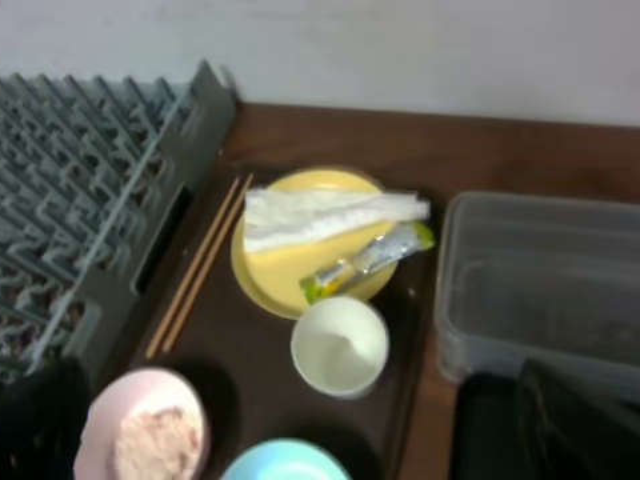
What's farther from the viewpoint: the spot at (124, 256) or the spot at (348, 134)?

spot at (348, 134)

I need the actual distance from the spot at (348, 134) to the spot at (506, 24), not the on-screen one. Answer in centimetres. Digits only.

21.1

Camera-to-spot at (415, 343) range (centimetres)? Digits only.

41.5

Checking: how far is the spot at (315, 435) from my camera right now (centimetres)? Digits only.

38.8

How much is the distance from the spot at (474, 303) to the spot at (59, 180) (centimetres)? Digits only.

56.2

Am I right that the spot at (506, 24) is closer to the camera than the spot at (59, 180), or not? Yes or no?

yes

